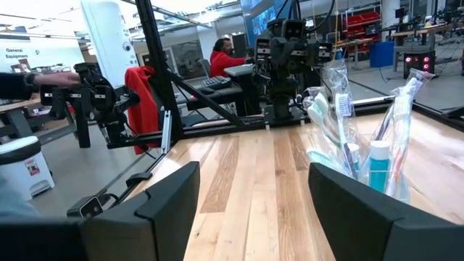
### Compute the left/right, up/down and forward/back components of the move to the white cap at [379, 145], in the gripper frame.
Right: 18.0 cm / down: 6.7 cm / forward: 18.2 cm.

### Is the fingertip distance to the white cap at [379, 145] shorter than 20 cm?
Nope.

